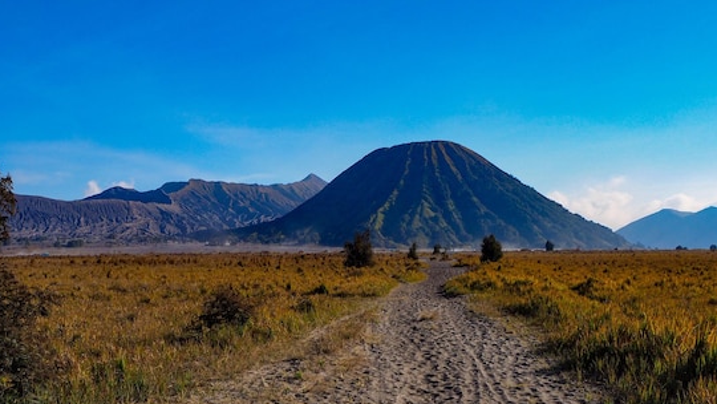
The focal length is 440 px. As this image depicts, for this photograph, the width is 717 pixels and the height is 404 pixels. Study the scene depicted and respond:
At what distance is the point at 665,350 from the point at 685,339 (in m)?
0.76

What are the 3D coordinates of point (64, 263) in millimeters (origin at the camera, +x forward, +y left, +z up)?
(58240, 37667, -8043)

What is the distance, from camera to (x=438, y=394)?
7.74 meters

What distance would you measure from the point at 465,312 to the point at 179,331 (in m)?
10.6

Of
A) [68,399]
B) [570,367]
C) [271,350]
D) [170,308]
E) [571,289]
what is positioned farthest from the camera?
[571,289]

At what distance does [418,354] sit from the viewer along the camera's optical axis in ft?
35.6

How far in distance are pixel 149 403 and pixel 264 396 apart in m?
1.83

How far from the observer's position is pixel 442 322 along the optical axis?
15555mm

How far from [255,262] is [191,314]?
41947mm

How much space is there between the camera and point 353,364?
380 inches

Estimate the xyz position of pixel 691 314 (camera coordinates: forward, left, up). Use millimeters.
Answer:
(12949, -10231, -3465)

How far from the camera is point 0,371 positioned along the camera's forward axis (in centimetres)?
662

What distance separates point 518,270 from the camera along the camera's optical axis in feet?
118

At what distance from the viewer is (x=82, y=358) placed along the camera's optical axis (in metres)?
10.3

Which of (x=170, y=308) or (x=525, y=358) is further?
(x=170, y=308)

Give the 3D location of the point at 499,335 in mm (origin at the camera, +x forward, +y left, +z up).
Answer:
(12836, -4230, -4000)

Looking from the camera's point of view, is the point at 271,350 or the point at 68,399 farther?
the point at 271,350

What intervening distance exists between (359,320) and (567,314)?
6.86m

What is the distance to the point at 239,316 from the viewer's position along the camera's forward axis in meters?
13.8

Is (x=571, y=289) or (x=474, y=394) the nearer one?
(x=474, y=394)

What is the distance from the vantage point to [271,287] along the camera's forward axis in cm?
2536

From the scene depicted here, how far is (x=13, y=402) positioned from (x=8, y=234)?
8.25 ft

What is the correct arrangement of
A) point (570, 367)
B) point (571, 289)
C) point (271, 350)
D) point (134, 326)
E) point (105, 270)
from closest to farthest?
point (570, 367), point (271, 350), point (134, 326), point (571, 289), point (105, 270)
